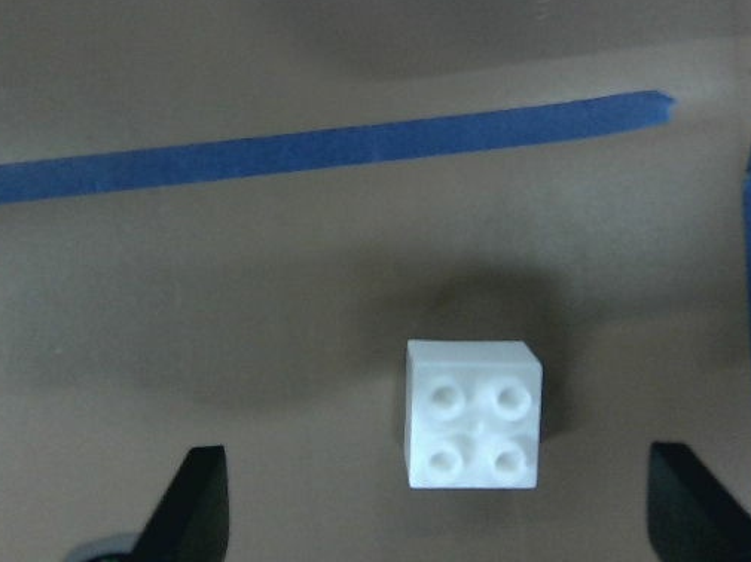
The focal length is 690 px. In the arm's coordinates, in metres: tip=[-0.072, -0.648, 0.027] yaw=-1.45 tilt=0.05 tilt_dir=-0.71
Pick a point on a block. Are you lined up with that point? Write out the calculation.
Block: pixel (475, 391)
Going straight down, the gripper lands at: (435, 435)
Offset right in the image: about 0.009 m
Offset up in the image: about 0.011 m
Image right, in the arm's axes = (cos(yaw), sin(yaw)) = (cos(-1.45), sin(-1.45)) = (0.121, -0.993)
Image up, in the arm's axes = (-sin(yaw), cos(yaw)) = (0.993, 0.121)
Move = offset right * image right + offset up * image up = 0.009 * (0.121, -0.993) + 0.011 * (0.993, 0.121) = (0.012, -0.008) m
New position = tip + move = (-0.072, -0.648) + (0.012, -0.008) = (-0.060, -0.656) m
Distance to move = sqrt(0.012^2 + (-0.008)^2) = 0.014 m
Lined up (within 0.02 m)? 0.014 < 0.02, so yes
